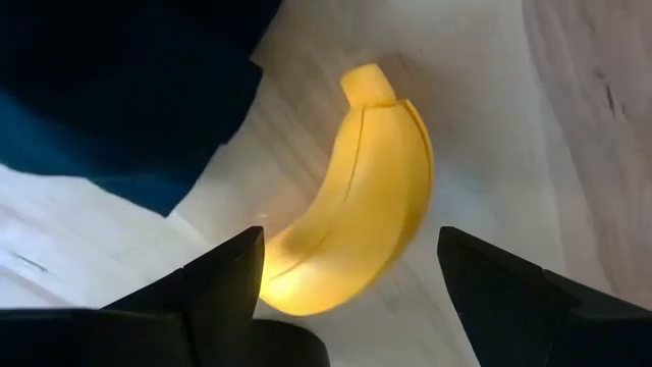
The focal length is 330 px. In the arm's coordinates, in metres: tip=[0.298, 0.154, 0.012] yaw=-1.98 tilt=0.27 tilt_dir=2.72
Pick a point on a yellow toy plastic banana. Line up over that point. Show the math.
Yellow toy plastic banana: at (356, 204)
Going straight down, the gripper lands at: (358, 244)
Offset right in the picture: about -0.002 m
Offset up in the picture: about 0.021 m
Picture right, in the arm's axes = (cos(yaw), sin(yaw)) = (cos(-1.98), sin(-1.98)) = (-0.398, -0.917)
Picture up, in the arm's axes = (-sin(yaw), cos(yaw)) = (0.917, -0.398)
Move = offset right * picture right + offset up * picture up = -0.002 * (-0.398, -0.917) + 0.021 * (0.917, -0.398) = (0.020, -0.007) m
New position = tip + move = (0.298, 0.154) + (0.020, -0.007) = (0.318, 0.147) m
Distance to move = sqrt(0.020^2 + (-0.007)^2) = 0.021 m
Already lined up (within 0.02 m)? 0.021 >= 0.02, so no
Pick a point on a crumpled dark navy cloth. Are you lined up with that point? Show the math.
Crumpled dark navy cloth: at (112, 92)
Going straight down, the gripper lands at: (358, 244)
Offset right in the picture: about -0.051 m
Offset up in the picture: about 0.057 m
Picture right, in the arm's axes = (cos(yaw), sin(yaw)) = (cos(-1.98), sin(-1.98)) = (-0.398, -0.917)
Picture up, in the arm's axes = (-sin(yaw), cos(yaw)) = (0.917, -0.398)
Move = offset right * picture right + offset up * picture up = -0.051 * (-0.398, -0.917) + 0.057 * (0.917, -0.398) = (0.073, 0.024) m
New position = tip + move = (0.298, 0.154) + (0.073, 0.024) = (0.371, 0.178) m
Distance to move = sqrt(0.073^2 + 0.024^2) = 0.077 m
Lined up (within 0.02 m)? 0.077 >= 0.02, so no
